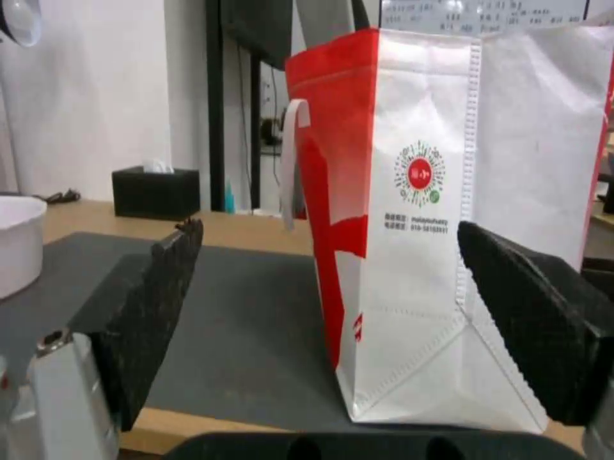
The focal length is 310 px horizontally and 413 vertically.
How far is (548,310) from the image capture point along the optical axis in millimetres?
82

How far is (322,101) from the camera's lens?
321mm

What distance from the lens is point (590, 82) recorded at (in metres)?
0.26

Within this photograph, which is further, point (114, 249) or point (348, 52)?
point (114, 249)

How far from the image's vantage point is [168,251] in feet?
0.34

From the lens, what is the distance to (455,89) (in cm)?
28.1

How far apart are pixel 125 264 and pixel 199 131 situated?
111.9cm

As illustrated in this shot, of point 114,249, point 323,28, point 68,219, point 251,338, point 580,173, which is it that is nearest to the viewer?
point 580,173

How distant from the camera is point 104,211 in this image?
2.960ft

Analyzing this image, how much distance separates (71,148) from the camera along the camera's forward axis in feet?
3.22

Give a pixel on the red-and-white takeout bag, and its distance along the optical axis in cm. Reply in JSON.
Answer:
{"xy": [434, 218], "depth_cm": 29.1}

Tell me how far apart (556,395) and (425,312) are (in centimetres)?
23.0

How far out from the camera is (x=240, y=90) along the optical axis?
139.0 cm

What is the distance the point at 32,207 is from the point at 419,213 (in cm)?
69.2

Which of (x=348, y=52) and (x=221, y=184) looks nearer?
(x=348, y=52)

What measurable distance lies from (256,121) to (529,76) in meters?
1.44

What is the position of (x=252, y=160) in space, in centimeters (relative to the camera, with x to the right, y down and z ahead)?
(-29.5, -26.7, 162.6)

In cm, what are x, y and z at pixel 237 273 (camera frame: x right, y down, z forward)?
(-13.7, 6.5, 60.1)
